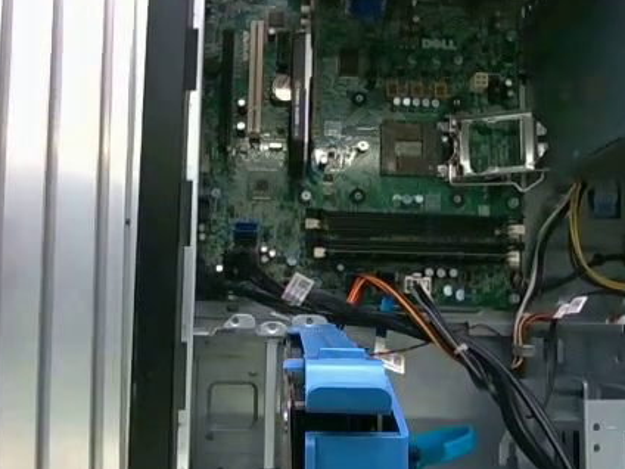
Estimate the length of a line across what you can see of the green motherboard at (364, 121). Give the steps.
Real span ≈ 20.7 cm
Endpoints: (353, 276), (372, 10)
Apparent span = √((372 − 353)² + (276 − 10)²) = 267 px
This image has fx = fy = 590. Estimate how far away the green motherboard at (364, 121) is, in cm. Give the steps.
Depth = focal length × real span ÷ apparent span = 590 × 20.7 ÷ 267 = 45.7 cm
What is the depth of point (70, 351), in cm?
43.7
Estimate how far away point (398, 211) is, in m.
0.44
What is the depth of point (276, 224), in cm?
43.1
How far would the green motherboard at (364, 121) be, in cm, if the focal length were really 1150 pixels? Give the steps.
Depth = focal length × real span ÷ apparent span = 1150 × 20.7 ÷ 267 = 89.2 cm
